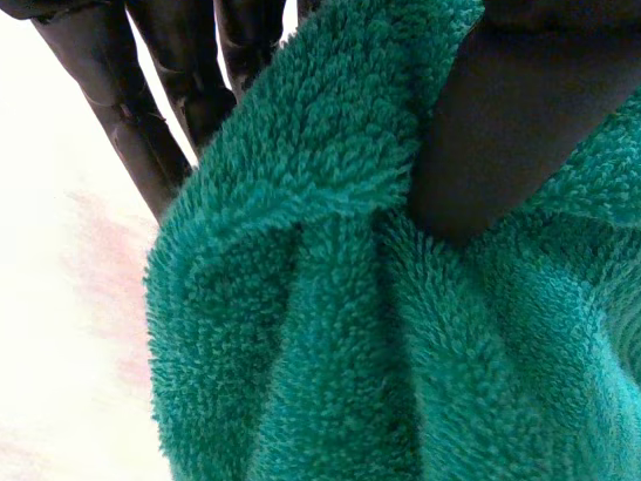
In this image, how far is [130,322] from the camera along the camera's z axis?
56.3 cm

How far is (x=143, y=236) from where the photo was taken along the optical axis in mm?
599

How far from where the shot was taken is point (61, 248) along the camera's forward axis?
1.786 ft

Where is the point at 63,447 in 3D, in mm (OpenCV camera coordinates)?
(-281, 227, 494)

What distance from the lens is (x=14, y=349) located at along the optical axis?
49.5cm

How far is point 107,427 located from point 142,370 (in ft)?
0.238

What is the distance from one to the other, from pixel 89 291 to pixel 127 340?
7.4 cm

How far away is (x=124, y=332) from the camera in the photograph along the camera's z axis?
557 millimetres

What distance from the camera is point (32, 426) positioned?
0.484 m

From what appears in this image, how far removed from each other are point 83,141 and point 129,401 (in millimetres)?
333

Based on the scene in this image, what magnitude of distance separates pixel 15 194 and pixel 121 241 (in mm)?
127

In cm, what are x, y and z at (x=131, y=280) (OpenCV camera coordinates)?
(-23.8, 5.1, 57.6)

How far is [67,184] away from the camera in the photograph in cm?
56.7

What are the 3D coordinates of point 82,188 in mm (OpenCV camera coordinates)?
(-299, -66, 575)

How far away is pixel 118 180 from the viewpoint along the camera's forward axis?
0.601m

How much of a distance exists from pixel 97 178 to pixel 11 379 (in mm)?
254

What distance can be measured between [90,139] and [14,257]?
177 mm

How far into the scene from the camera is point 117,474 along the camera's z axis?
51.4cm
